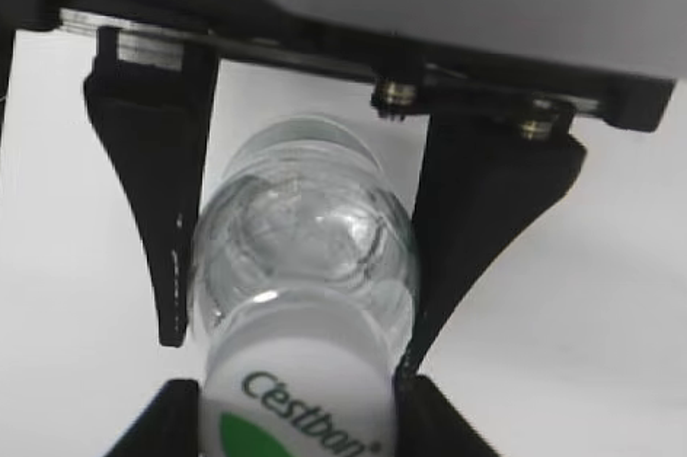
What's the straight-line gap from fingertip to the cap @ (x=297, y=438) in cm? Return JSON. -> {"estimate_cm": 1.8}
